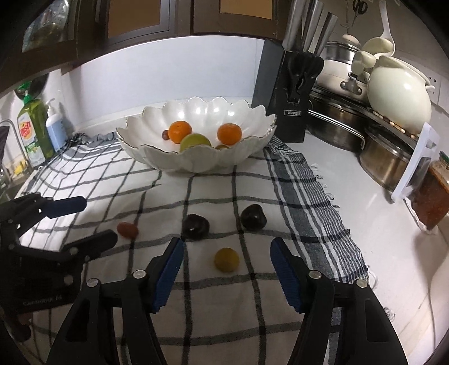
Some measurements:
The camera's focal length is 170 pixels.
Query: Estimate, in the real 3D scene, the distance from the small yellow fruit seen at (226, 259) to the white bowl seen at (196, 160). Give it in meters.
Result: About 0.117 m.
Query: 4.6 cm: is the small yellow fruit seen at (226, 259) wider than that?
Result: No.
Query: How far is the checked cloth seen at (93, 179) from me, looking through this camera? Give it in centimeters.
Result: About 24.7 cm.
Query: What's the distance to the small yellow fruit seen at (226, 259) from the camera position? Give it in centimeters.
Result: About 14.2 cm.
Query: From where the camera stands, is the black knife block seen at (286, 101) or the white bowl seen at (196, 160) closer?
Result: The white bowl.
